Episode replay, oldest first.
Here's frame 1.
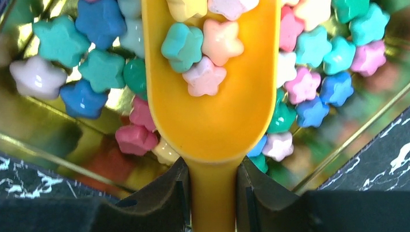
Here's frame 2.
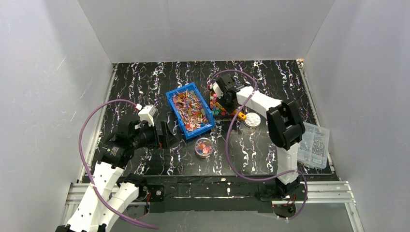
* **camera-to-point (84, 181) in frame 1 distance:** 11.8 cm
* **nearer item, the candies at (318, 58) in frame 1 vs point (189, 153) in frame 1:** point (189, 153) in frame 1
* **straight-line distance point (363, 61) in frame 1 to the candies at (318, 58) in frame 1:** 3.4 cm
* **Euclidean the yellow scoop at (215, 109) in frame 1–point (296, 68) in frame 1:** 6.2 cm
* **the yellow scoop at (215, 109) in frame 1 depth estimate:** 13.3 cm
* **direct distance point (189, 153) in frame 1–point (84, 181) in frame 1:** 5.1 cm
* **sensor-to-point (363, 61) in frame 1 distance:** 15.4 cm
